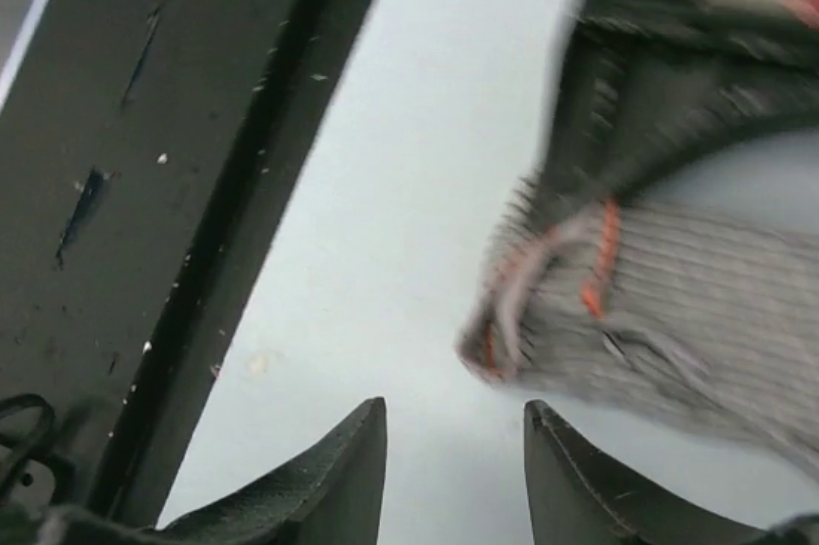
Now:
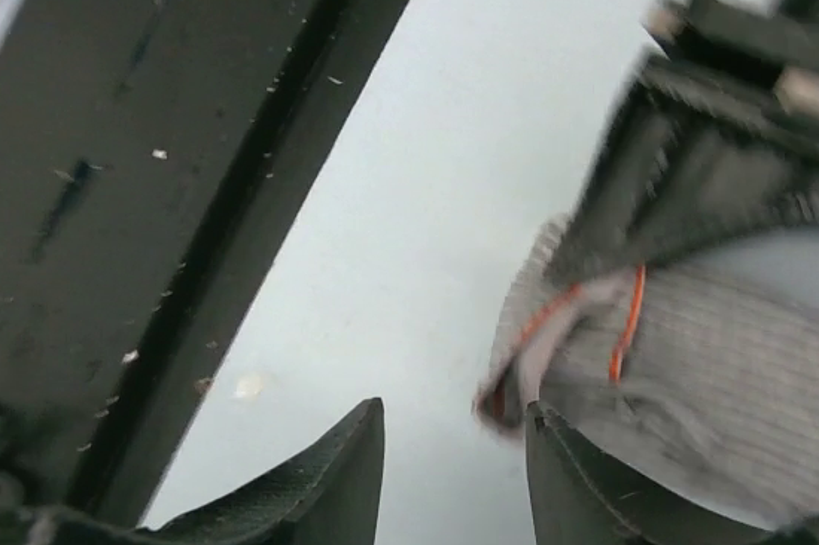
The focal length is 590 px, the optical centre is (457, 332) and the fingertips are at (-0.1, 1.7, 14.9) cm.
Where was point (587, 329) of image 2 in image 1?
[562, 268]
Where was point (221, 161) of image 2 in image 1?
[217, 160]
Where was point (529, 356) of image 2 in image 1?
[508, 299]
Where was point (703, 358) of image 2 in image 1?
[686, 292]
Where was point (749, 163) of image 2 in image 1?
[686, 73]
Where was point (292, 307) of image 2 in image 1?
[291, 288]
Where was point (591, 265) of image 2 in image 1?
[560, 207]
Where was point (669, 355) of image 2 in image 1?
[651, 292]
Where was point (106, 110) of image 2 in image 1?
[112, 124]
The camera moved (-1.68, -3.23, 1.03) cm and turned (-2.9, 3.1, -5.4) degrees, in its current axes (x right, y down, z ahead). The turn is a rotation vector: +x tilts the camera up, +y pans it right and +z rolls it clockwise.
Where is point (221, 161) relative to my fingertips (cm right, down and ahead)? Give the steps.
In image 1: (217, 160)
Lens distortion: small
With the camera's turn undone = (217, 160) rotated by (2.9, -3.1, 5.4) degrees = (194, 98)
Shift in y = 98 - 161 = -63 px
Pixels from centre = 98 - 332 = -234 px
Depth = (focal length * move down - pixels from centre * move ahead) / shift = (590 * (-3.23) - (-234) * 1.03) / (-63) = (-1905.7 - (-241.02)) / (-63) = -1664.68 / (-63) = 26.4 cm
Right of the camera = (x - centre x) * depth / focal length = (221 - 457) * 26.4 / 590 = -10.6 cm
Down from the camera = (y - centre y) * depth / focal length = (161 - 332) * 26.4 / 590 = -7.7 cm
From the fingertips = (right, down, depth) - fingertips = (-10.6, -7.7, 26.4) - (-0.1, 1.7, 14.9) = (-10.5, -9.4, 11.5) cm
Between the fingers? no
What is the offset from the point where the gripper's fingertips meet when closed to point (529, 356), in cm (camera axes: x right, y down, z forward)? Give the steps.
In image 1: (508, 299)
Lens distortion: small
With the camera's turn undone = (508, 299) rotated by (2.9, -3.1, 5.4) degrees = (480, 273)
Shift in y = 273 - 356 = -83 px
Pixels from centre = 273 - 332 = -59 px
Depth = (focal length * move down - pixels from centre * move ahead) / shift = (590 * (-3.23) - (-59) * 1.03) / (-83) = (-1905.7 - (-60.77)) / (-83) = -1844.93 / (-83) = 22.2 cm
Right of the camera = (x - centre x) * depth / focal length = (529 - 457) * 22.2 / 590 = 2.7 cm
Down from the camera = (y - centre y) * depth / focal length = (356 - 332) * 22.2 / 590 = 0.9 cm
From the fingertips = (right, down, depth) - fingertips = (2.7, 0.9, 22.2) - (-0.1, 1.7, 14.9) = (2.8, -0.8, 7.3) cm
Between the fingers? no
